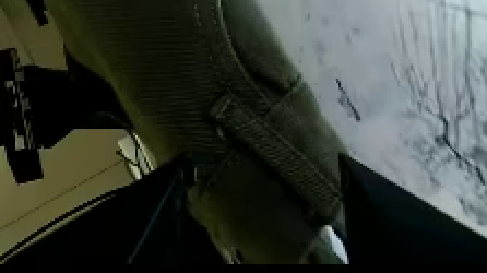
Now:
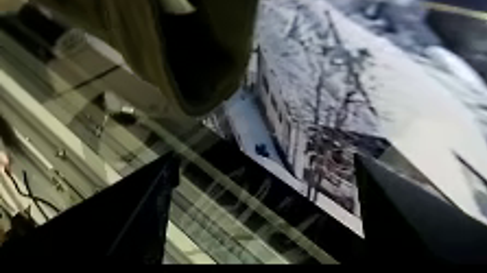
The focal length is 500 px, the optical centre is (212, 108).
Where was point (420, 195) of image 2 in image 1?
on the gripper
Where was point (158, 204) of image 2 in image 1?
on the gripper
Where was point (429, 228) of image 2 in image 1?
on the gripper
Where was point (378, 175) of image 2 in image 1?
on the gripper
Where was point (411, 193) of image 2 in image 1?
on the gripper
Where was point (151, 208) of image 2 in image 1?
on the gripper
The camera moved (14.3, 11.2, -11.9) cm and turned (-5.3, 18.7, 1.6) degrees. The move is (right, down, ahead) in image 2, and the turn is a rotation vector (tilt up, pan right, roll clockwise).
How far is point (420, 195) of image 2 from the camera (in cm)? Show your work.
Same point in image 1: it moves with the camera, so can't triangulate
Estimated depth: about 12.9 cm
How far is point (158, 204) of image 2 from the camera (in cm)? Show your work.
Same point in image 1: it moves with the camera, so can't triangulate
Estimated depth: about 14.5 cm
